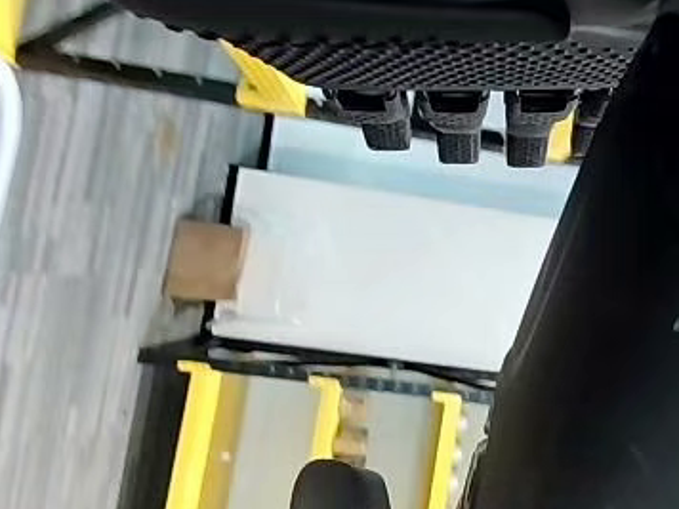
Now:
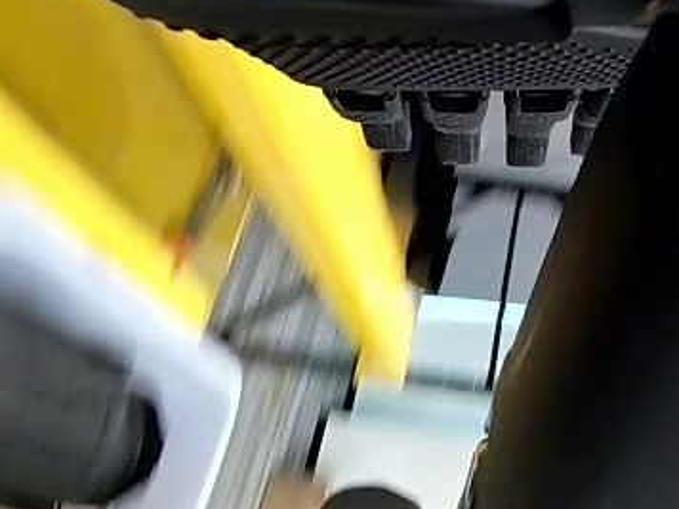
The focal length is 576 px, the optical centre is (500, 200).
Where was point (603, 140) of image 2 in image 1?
on the gripper
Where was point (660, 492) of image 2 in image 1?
on the gripper
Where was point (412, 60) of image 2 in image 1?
on the gripper
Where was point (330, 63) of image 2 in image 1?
on the gripper
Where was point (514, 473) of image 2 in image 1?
on the gripper
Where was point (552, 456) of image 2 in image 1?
on the gripper
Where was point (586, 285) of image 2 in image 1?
on the gripper
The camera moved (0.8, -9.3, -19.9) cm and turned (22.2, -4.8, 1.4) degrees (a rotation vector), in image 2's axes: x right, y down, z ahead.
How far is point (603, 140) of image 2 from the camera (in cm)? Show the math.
In image 1: it moves with the camera, so can't triangulate
Depth ≈ 6.2 cm
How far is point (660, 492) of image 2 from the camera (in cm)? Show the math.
In image 1: it moves with the camera, so can't triangulate
Depth ≈ 6.5 cm
